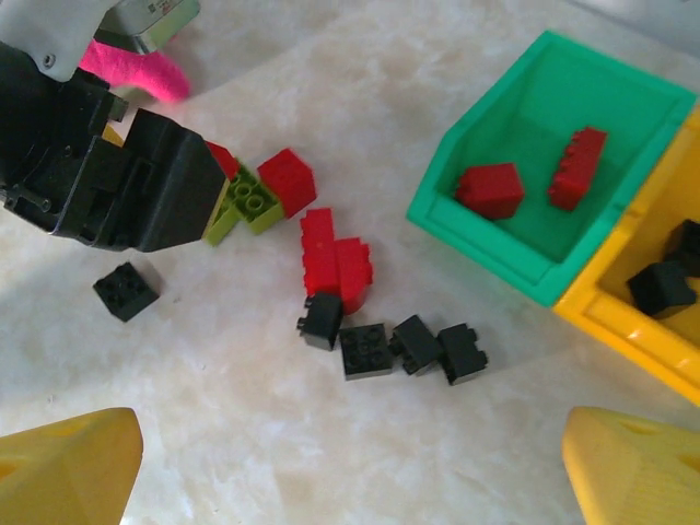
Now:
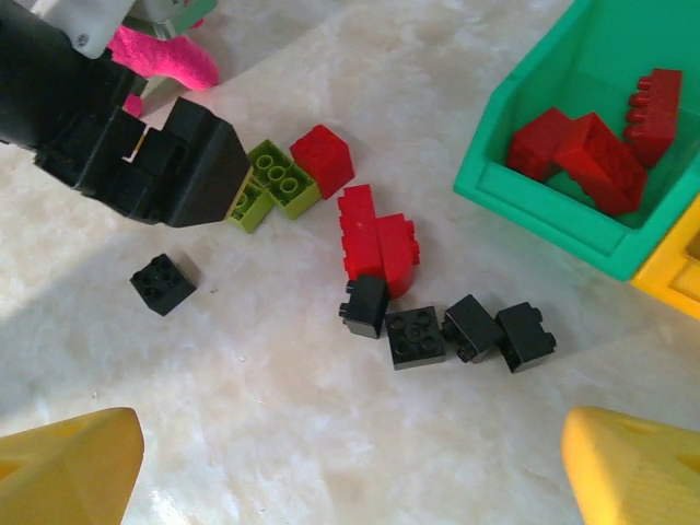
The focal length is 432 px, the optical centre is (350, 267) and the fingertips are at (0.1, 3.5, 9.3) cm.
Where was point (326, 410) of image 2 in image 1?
[280, 416]
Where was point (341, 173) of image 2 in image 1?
[305, 195]
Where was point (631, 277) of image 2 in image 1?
[554, 304]
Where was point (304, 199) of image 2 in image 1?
[269, 217]
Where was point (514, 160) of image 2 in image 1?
[461, 194]
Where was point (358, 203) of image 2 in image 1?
[319, 225]
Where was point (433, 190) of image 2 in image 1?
[388, 216]
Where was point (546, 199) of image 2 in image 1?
[485, 232]
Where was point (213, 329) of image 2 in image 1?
[175, 337]
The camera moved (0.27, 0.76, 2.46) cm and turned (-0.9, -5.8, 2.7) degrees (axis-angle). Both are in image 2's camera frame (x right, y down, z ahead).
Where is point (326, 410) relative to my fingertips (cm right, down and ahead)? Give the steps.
Match in image 1: (280, 416)
Lens distortion: small
With the camera's turn undone = (280, 416) rotated by (0.9, 5.8, -2.7) degrees = (331, 409)
Parallax in x = 331 - 326 = 5 px, too small to triangulate
Depth ~ 27.1 cm
Right of the camera = (x - centre x) * depth / focal length = (326 - 350) * 27.1 / 432 = -1.5 cm
Down from the camera = (y - centre y) * depth / focal length = (410 - 267) * 27.1 / 432 = 9.0 cm
Offset = (right, down, depth) - fingertips = (-1.5, 9.0, 27.1) - (0.1, 3.5, 9.3) = (-1.6, 5.5, 17.8) cm
Between the fingers? no
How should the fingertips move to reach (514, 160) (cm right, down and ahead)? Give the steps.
Match in image 1: (461, 194)
Lens distortion: small
With the camera's turn undone = (461, 194) rotated by (0.9, 5.8, -2.7) degrees = (506, 178)
Parallax in y = 178 - 160 = 18 px
Pixels from centre = 178 - 267 = -89 px
Depth = (focal length * move down - pixels from centre * move ahead) / parallax = (432 * 0.76 - (-89) * 2.46) / 18 = (328.32 - (-218.94)) / 18 = 547.26 / 18 = 30.4 cm
Right of the camera = (x - centre x) * depth / focal length = (514 - 350) * 30.4 / 432 = 11.5 cm
Down from the camera = (y - centre y) * depth / focal length = (160 - 267) * 30.4 / 432 = -7.5 cm
Offset = (right, down, depth) - fingertips = (11.5, -7.5, 30.4) - (0.1, 3.5, 9.3) = (11.4, -11.0, 21.1) cm
Between the fingers? no
